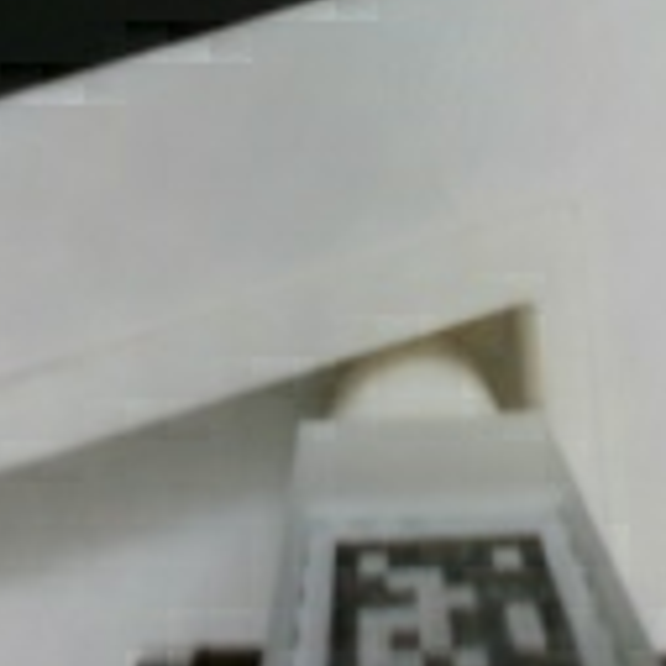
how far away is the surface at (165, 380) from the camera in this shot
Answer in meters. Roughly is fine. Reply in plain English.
In camera coordinates, the surface at (165, 380) has a depth of 0.11m.

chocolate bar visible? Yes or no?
no

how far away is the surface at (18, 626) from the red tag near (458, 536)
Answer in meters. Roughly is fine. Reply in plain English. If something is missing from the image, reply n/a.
n/a

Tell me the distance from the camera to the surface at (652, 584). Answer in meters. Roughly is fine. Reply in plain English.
The camera sees the surface at (652, 584) at a depth of 0.11m.

